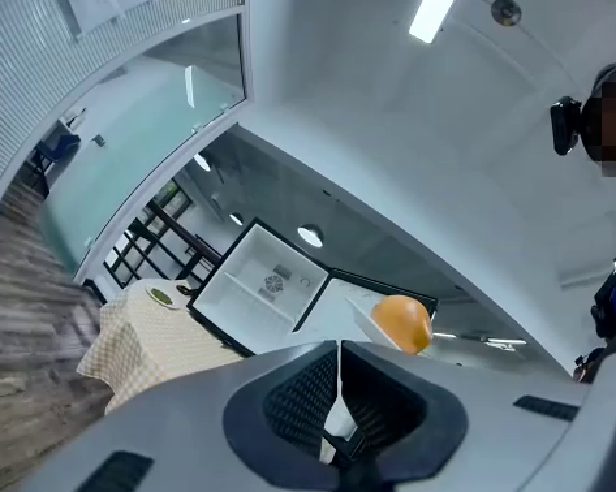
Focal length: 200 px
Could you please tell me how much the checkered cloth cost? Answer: I'm sorry, but the photo can't tell me what the cloth cost.
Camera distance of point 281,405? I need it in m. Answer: About 0.06 metres
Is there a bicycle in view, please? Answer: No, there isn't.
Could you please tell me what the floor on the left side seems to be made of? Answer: It seems to be made of wood or wood-look planks.
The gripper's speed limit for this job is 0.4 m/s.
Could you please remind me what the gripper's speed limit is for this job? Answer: The gripper's speed limit for this job is 0.4 m/s.
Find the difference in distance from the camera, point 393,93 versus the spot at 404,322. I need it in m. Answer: About 1.66 metres
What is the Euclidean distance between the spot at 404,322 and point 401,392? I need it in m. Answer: About 0.17 metres
